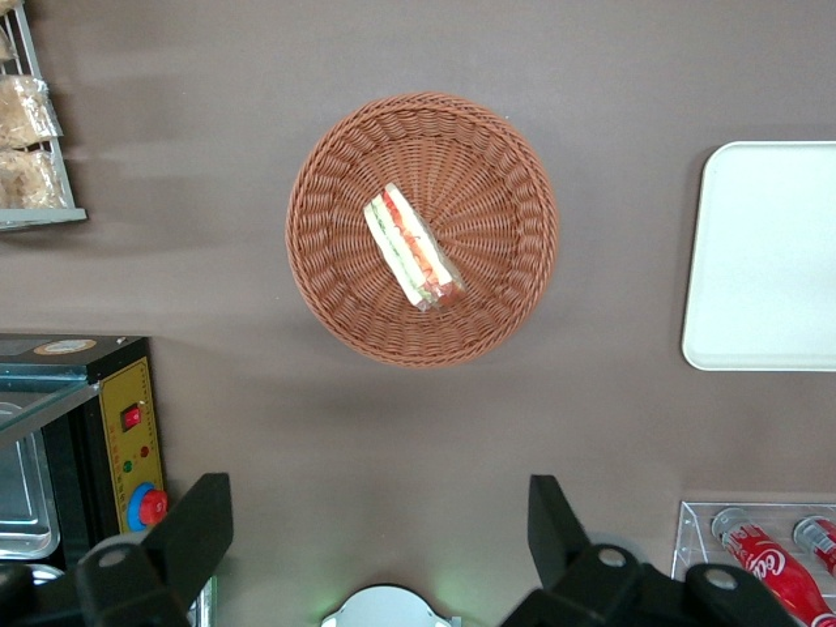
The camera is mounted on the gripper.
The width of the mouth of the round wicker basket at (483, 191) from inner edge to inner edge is 276 millimeters.
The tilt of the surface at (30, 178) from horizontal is 17°.
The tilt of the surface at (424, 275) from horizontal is 35°.
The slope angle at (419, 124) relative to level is 62°.
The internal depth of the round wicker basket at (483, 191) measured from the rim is 45 millimeters.
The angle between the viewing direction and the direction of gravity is 13°.
